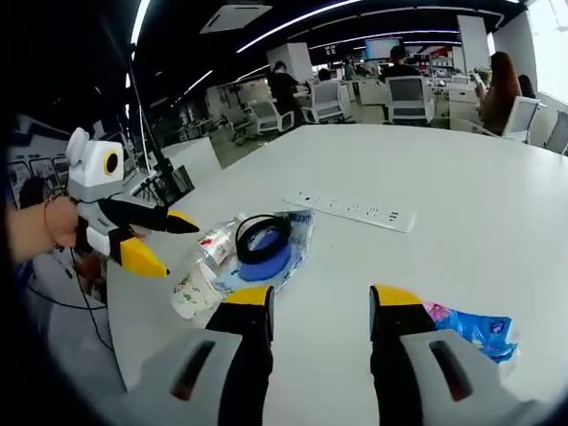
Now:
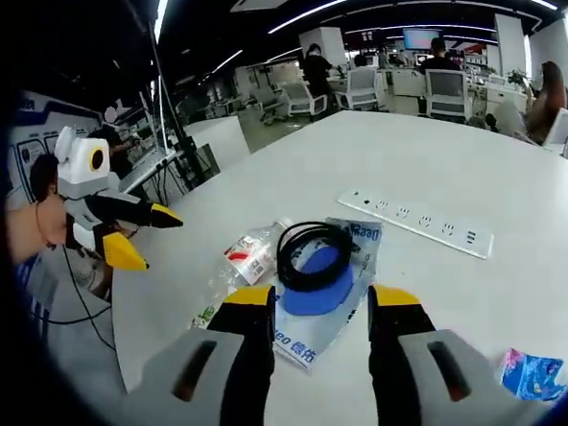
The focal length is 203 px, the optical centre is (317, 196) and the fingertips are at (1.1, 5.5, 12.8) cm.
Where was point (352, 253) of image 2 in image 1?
[290, 234]
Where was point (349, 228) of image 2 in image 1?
[288, 217]
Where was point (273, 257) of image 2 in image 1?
[233, 242]
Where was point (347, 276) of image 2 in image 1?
[286, 251]
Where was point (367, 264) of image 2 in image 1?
[301, 241]
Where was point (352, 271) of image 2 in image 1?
[291, 247]
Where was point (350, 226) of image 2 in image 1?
[289, 215]
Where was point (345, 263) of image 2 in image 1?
[285, 242]
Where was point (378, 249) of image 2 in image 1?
[309, 230]
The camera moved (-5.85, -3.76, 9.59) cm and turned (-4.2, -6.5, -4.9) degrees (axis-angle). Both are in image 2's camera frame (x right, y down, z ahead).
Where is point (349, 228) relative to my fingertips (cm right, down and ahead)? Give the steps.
Same point in image 1: (288, 217)
Lens distortion: small
Corrected for the turn = (288, 217) rotated by (4.2, 6.5, 4.9) degrees = (310, 200)
Disparity in x = 310 - 349 = -39 px
Pixels from centre = 310 - 317 = -7 px
Depth = (focal length * move right - pixels from centre * move ahead) / disparity = (203 * (-5.85) - (-7) * 9.59) / (-39) = (-1187.55 - (-67.13)) / (-39) = -1120.42 / (-39) = 28.7 cm
Right of the camera ≈ 4.7 cm
Down from the camera ≈ 4.7 cm
From the fingertips = (right, down, depth) - fingertips = (4.7, 4.7, 28.7) - (1.1, 5.5, 12.8) = (3.6, -0.8, 15.9) cm
Between the fingers? no
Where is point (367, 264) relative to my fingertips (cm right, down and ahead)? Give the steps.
Same point in image 1: (301, 241)
Lens distortion: too large to triangulate
Estimated depth ≈ 24.4 cm
Right of the camera ≈ 6.5 cm
Down from the camera ≈ 8.7 cm
From the fingertips = (right, down, depth) - fingertips = (6.5, 8.7, 24.4) - (1.1, 5.5, 12.8) = (5.4, 3.2, 11.6) cm
Between the fingers? no
